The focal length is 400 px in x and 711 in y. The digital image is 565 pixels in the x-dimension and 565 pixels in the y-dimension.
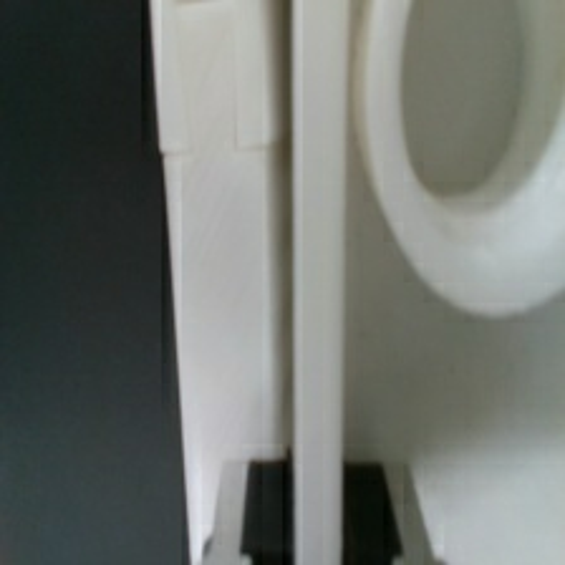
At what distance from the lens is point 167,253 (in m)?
0.112

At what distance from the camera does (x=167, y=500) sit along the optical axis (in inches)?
4.87

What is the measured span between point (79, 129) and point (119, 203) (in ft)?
0.052

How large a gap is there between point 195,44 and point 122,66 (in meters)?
0.041

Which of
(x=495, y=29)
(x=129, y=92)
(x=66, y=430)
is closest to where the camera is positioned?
(x=495, y=29)

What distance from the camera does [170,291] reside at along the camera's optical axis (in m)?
0.114

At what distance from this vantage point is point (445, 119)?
70mm

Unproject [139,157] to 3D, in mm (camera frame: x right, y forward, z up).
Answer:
(-40, 110, 19)

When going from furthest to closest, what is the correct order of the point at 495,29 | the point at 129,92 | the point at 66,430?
the point at 66,430 → the point at 129,92 → the point at 495,29

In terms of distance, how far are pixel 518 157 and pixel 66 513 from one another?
0.463 feet

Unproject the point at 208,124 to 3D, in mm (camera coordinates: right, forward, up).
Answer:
(-16, 79, 17)

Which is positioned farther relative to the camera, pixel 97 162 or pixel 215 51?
pixel 97 162

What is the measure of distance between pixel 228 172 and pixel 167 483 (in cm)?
6.8

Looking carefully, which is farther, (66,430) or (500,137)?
(66,430)

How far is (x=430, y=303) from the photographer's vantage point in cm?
7.6

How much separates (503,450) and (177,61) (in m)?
0.076

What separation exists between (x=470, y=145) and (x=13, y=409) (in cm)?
14.1

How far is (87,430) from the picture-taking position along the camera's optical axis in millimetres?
126

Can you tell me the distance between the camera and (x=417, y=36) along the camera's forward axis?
69 mm

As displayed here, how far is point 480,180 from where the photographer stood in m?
0.071

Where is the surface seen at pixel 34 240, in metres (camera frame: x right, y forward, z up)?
(-0.076, 0.120, 0.006)

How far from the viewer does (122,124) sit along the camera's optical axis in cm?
10.9

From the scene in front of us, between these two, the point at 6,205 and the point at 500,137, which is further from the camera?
the point at 6,205
